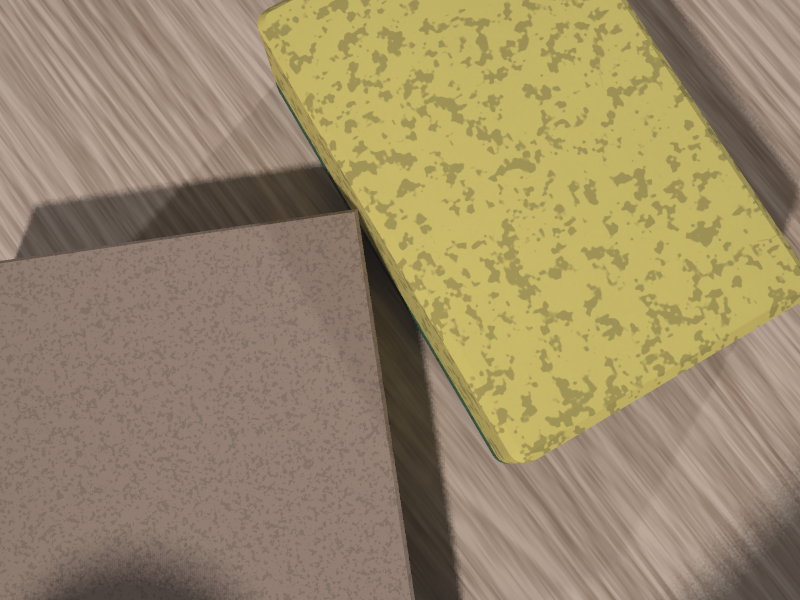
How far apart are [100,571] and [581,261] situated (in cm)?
11.7

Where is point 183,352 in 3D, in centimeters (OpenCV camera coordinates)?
(-4.6, 1.1, 20.2)

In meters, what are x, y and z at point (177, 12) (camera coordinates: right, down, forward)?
(-0.057, -0.073, 0.242)

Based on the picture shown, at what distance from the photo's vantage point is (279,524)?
0.196 meters

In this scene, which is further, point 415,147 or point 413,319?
point 413,319

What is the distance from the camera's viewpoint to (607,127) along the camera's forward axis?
0.198 metres

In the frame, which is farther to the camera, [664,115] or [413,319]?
[413,319]

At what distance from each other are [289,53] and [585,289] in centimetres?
7.9

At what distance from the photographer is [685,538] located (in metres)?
0.220

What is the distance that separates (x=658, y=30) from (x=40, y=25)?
157 millimetres

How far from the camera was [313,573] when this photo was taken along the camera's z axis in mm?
195

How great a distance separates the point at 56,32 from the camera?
241mm

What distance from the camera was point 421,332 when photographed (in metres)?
0.225

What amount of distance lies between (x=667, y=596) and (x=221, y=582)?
0.331 ft

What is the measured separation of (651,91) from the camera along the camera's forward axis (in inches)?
7.87

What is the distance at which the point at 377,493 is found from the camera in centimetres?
19.7

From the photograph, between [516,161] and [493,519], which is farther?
[493,519]

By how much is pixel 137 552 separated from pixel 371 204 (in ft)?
0.283

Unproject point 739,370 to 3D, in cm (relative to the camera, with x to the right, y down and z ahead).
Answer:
(8.1, 1.7, 22.6)

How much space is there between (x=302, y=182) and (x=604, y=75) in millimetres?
77

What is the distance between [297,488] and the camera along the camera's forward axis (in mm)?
198
